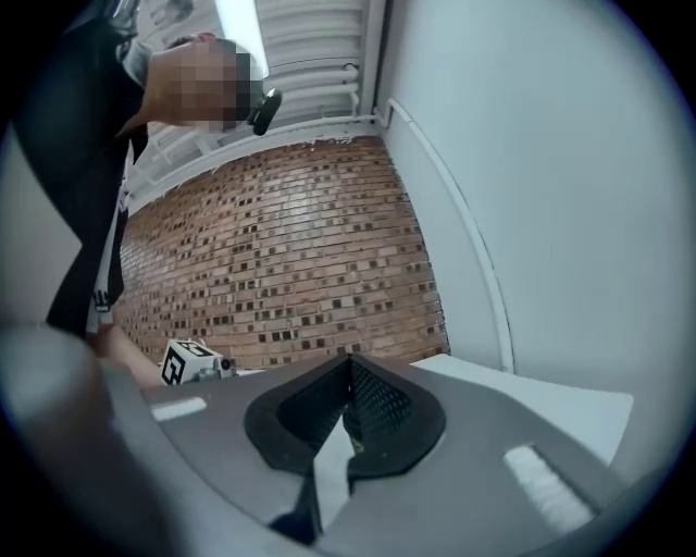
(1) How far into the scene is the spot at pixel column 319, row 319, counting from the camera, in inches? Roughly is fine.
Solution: 32 inches.
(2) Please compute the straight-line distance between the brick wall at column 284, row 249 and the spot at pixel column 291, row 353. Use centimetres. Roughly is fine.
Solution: 56 centimetres or so.
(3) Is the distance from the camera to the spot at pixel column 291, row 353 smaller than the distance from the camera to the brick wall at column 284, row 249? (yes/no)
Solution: yes
